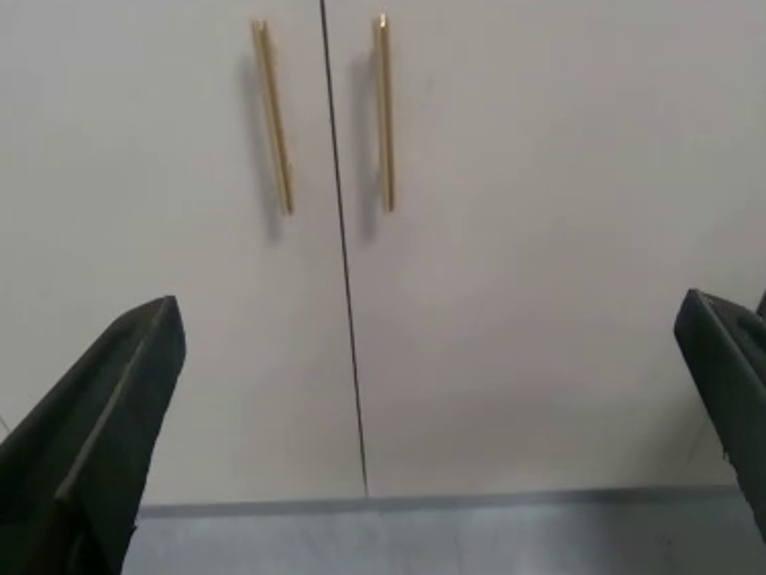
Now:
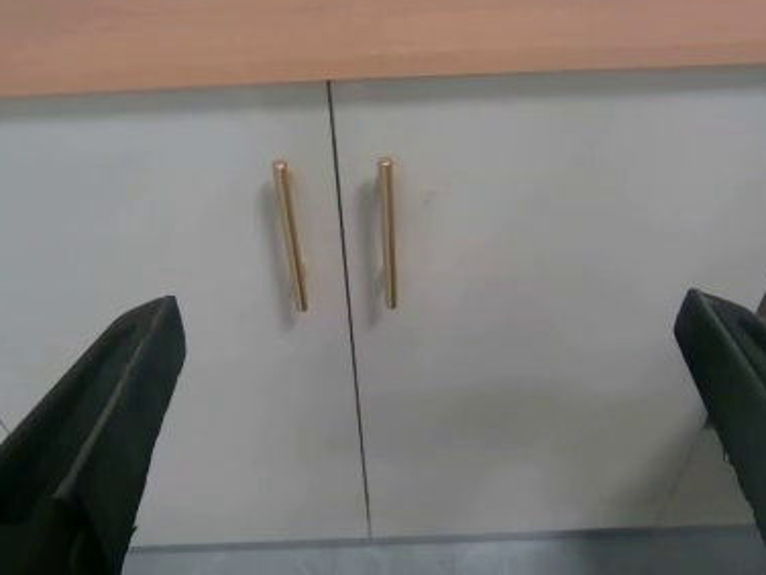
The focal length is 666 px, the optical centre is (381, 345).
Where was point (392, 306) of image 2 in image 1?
[388, 211]
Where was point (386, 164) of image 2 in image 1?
[381, 25]
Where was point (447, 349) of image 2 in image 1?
[451, 270]
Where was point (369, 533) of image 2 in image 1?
[366, 493]
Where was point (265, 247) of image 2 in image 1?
[246, 139]
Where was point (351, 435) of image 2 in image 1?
[345, 375]
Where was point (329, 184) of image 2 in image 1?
[317, 57]
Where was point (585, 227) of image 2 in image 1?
[607, 117]
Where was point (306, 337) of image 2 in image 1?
[295, 254]
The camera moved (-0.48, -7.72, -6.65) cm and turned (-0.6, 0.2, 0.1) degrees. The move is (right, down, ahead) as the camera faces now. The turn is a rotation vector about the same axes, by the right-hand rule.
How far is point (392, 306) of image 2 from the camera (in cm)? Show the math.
Same point in image 1: (388, 211)
Lens distortion: small
Without the rotation = (388, 211) rotated by (0.6, -0.2, -0.1) degrees = (385, 204)
Shift in y = 204 − 306 = -102 px
Pixels from centre = 204 − 345 = -141 px
Depth = (focal length × move down − pixels from centre × move ahead) ÷ shift = (666 × (-7.72) − (-141) × (-6.65)) ÷ (-102) = (-5141.52 − 937.65) ÷ (-102) = -6079.17 ÷ (-102) = 59.6 cm
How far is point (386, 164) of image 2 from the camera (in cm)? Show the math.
Same point in image 1: (381, 25)
Lens distortion: small
Without the rotation = (381, 25) rotated by (0.6, -0.2, -0.1) degrees = (378, 16)
Shift in y = 16 − 164 = -148 px
Pixels from centre = 16 − 345 = -329 px
Depth = (focal length × move down − pixels from centre × move ahead) ÷ shift = (666 × (-7.72) − (-329) × (-6.65)) ÷ (-148) = (-5141.52 − 2187.85) ÷ (-148) = -7329.37 ÷ (-148) = 49.5 cm
